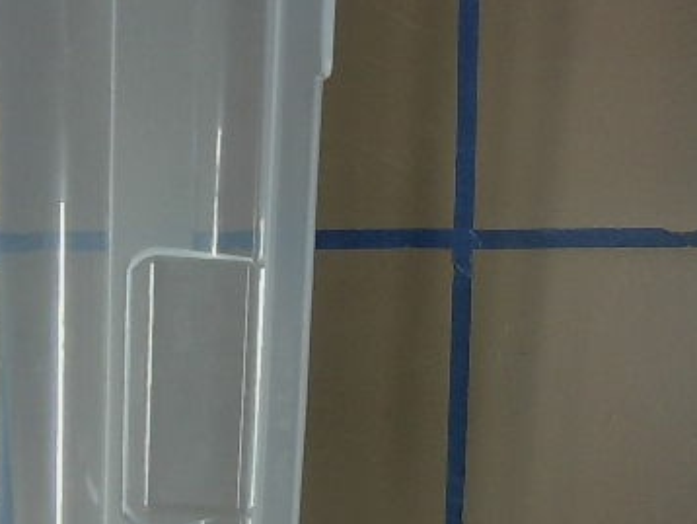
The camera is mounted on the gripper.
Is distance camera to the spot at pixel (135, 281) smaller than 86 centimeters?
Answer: Yes
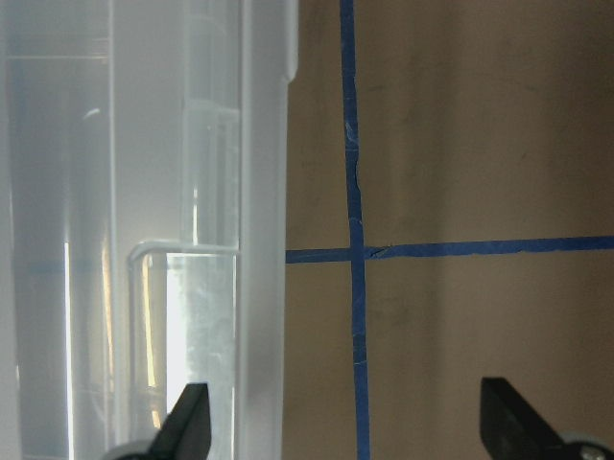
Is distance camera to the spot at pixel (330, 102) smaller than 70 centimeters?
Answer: Yes
